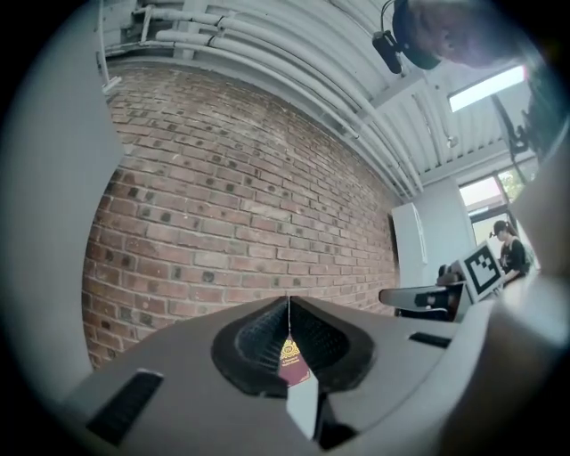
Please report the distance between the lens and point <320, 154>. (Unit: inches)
roughly 36.1 inches
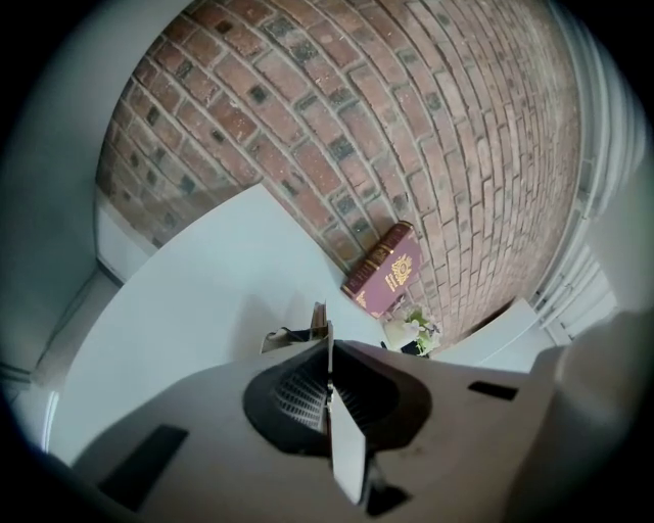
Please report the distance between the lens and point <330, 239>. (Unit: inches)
roughly 15.0 inches
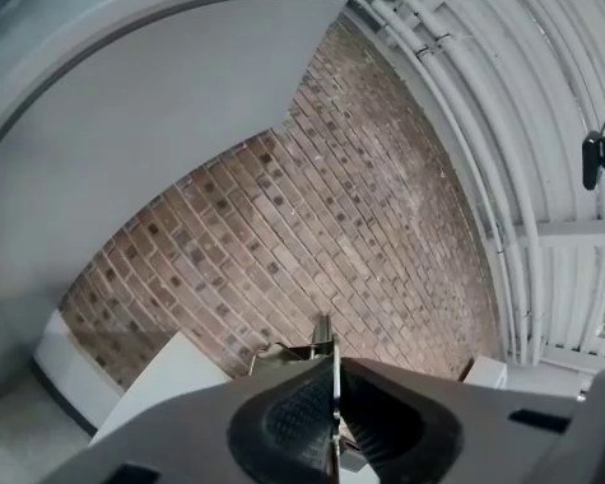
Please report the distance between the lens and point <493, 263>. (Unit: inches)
roughly 46.8 inches
